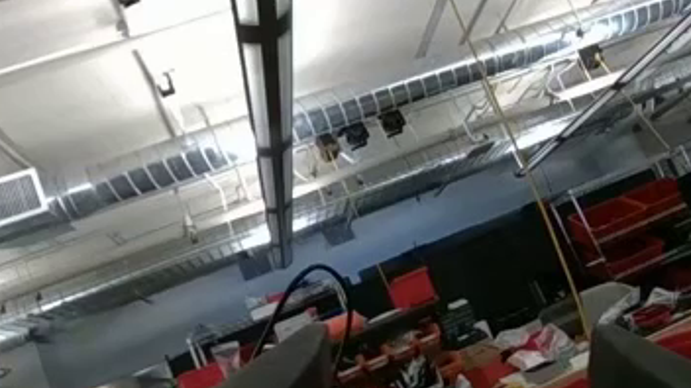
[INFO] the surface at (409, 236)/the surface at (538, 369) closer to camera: The surface at (538, 369).
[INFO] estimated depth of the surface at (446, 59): 14 ft.
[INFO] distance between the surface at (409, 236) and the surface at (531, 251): 3 ft.
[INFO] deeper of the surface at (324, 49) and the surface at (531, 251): The surface at (531, 251).
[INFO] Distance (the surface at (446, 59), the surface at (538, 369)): 8 ft.
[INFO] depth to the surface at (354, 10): 12 ft.
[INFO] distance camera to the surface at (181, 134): 13 ft.
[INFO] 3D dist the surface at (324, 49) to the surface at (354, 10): 1 ft.
